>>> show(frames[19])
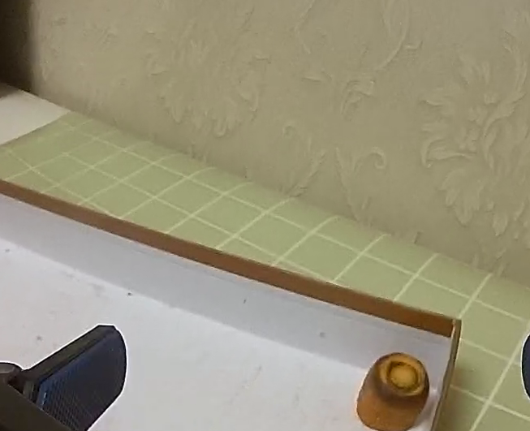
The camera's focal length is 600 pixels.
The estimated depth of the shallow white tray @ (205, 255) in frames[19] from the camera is 31 cm.
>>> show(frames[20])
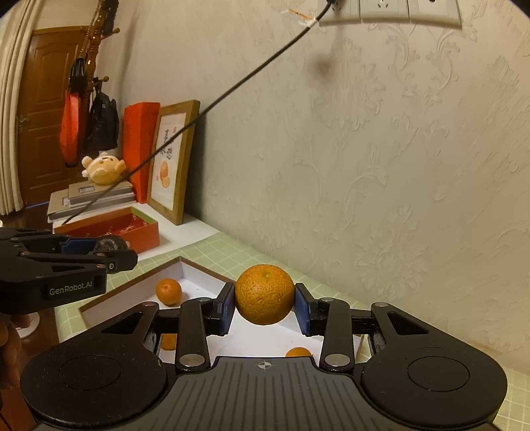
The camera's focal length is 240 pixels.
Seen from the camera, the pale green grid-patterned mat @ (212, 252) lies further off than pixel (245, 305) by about 41 cm.
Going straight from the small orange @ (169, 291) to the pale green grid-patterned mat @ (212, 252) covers 19 cm.
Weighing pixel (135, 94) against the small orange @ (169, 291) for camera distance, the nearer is the small orange @ (169, 291).
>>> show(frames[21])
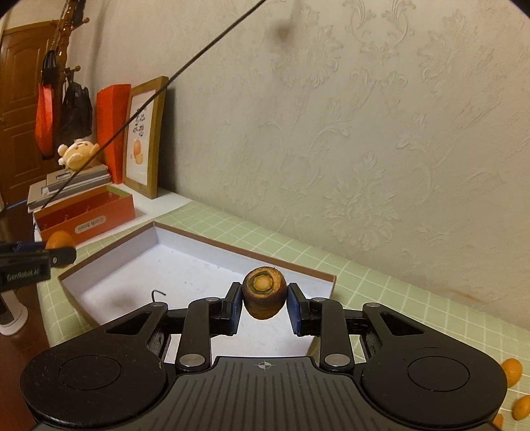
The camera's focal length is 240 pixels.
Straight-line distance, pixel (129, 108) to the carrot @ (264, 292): 88 cm.
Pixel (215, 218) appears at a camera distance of 54 cm.
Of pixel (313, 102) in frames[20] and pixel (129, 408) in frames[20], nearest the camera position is pixel (129, 408) in frames[20].
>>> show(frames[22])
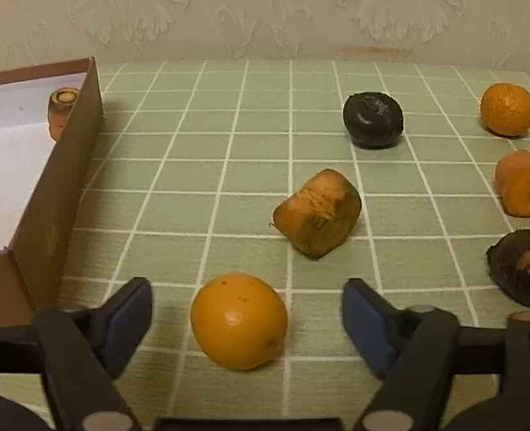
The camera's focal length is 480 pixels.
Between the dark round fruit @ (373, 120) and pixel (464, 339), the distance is 20 cm.
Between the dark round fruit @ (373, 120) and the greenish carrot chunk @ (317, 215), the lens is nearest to the greenish carrot chunk.
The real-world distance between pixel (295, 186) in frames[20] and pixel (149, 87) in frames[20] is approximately 86 cm.
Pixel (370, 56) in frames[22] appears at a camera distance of 44 cm.
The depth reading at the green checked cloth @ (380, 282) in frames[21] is 36 cm.
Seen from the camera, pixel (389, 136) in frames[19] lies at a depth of 41 cm.
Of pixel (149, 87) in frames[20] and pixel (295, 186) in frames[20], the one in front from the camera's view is pixel (295, 186) in frames[20].
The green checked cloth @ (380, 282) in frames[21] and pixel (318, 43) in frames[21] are 42 cm apart.
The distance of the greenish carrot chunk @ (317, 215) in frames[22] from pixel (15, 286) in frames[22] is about 12 cm.
